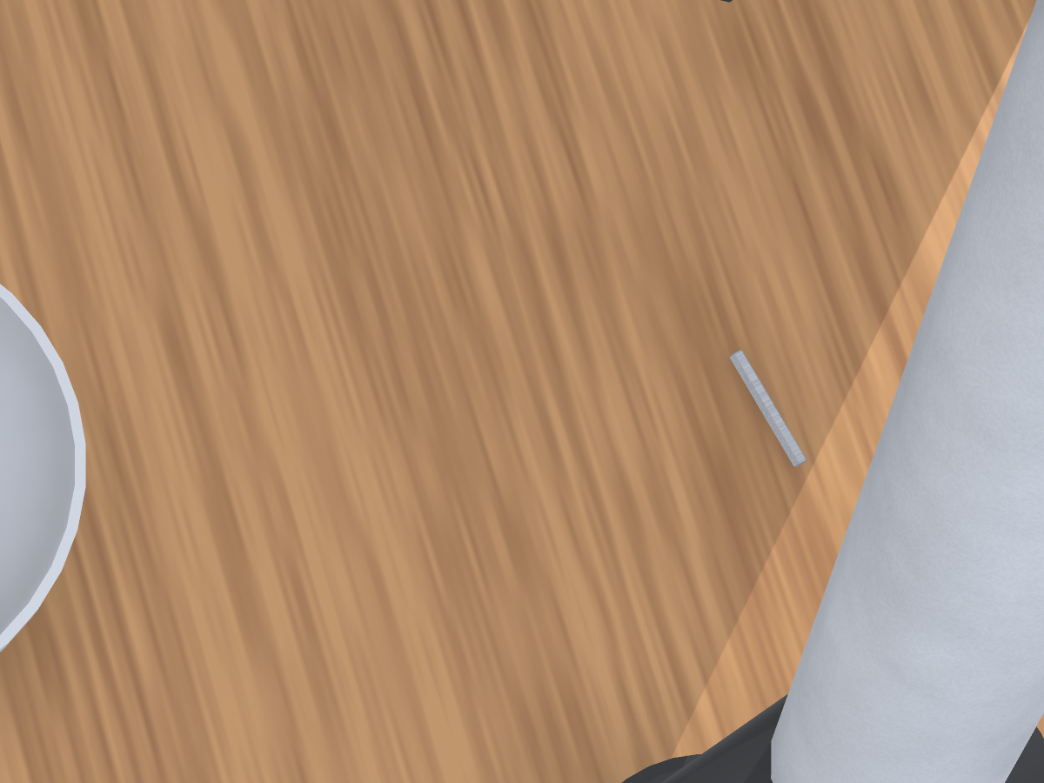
### Check: the point at (411, 699) nearer than 55 cm to camera? Reply YES or NO.
NO.

### What's the depth to the point at (306, 291) in cm?
87.6 cm.

### Estimate the real-world distance between the point at (577, 315) and the point at (502, 167). [cm]
5.3 cm.

### Estimate the distance from the camera to the point at (2, 451). [cm]
82.3 cm.

